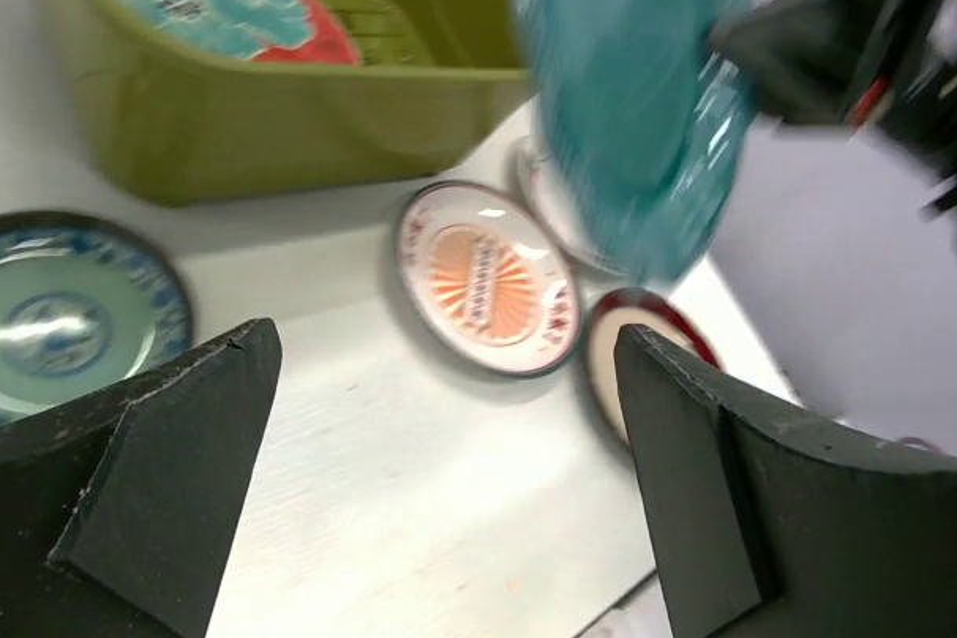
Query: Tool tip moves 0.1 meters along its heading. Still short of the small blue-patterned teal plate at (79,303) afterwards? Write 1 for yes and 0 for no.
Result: 1
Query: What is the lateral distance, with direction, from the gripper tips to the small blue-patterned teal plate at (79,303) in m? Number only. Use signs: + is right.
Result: -0.230
